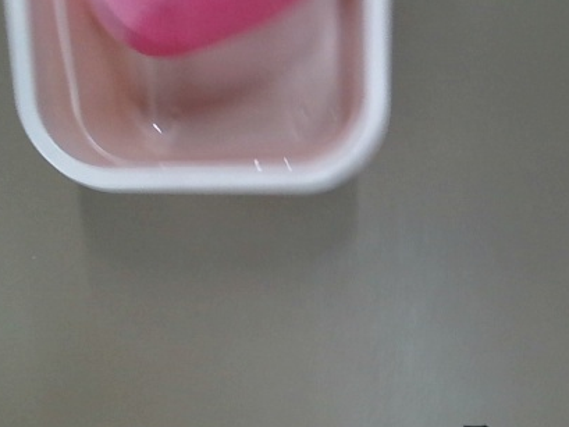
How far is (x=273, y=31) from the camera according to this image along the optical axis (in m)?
0.472

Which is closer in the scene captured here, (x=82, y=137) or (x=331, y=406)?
(x=82, y=137)

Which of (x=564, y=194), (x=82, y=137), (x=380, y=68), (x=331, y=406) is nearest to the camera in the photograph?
(x=380, y=68)

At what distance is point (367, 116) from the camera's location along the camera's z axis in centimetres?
34.1

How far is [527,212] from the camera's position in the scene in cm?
47.2

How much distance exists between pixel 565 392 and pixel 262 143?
1.207 feet

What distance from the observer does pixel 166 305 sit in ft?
1.678

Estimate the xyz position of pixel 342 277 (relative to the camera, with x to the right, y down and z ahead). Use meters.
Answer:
(0.055, 0.059, 0.493)

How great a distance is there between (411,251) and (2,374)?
1.332 feet

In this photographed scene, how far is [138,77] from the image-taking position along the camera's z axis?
0.483m

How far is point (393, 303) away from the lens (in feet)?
1.609

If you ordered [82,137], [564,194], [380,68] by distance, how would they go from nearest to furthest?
[380,68], [82,137], [564,194]

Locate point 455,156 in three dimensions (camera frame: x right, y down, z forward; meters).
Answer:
(0.154, -0.051, 0.475)

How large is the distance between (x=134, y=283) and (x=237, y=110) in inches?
7.31

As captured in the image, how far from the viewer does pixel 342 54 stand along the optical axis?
1.529 feet

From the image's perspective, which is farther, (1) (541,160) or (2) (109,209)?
(2) (109,209)

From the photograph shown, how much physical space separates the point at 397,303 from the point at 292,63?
9.24 inches

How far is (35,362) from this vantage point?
20.81 inches

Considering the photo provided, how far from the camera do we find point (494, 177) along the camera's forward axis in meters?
0.473

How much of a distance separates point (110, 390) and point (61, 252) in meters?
0.138

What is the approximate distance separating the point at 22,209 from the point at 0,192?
25mm

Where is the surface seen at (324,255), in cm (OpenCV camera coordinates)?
(3.8, 3.9, 49.3)

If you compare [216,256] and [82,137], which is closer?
[82,137]
